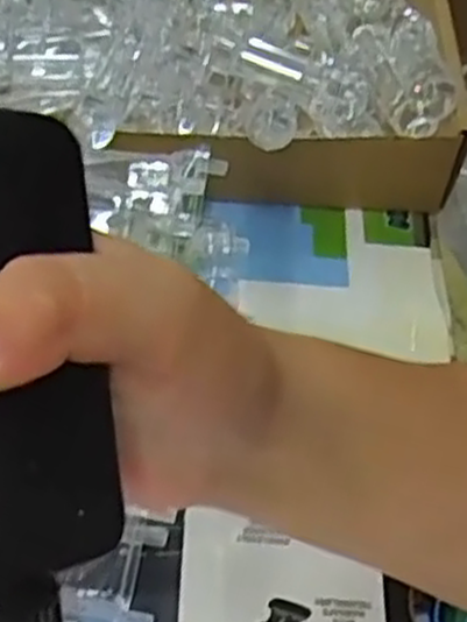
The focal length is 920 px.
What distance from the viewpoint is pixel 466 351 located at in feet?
2.06

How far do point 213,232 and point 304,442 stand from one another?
17.6 centimetres

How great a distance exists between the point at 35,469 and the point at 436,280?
1.063 feet

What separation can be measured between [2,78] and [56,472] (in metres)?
0.32

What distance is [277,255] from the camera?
46.2 centimetres

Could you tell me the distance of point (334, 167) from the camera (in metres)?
0.45

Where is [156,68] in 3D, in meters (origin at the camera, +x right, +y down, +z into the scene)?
(-0.039, -0.123, 0.460)

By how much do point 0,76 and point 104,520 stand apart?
1.041ft

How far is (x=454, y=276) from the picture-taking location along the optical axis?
0.63 metres

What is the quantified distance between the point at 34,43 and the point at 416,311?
229mm

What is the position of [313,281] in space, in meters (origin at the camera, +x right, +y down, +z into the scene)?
(0.039, -0.015, 0.451)

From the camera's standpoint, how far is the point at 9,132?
0.589 feet

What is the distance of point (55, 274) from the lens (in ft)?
0.54

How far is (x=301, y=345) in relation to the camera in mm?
255

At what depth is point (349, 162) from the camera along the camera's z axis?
44.9cm

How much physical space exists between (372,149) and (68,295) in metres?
0.30

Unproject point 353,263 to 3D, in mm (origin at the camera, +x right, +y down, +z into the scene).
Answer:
(59, -24, 459)

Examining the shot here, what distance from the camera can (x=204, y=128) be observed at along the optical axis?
47.0cm
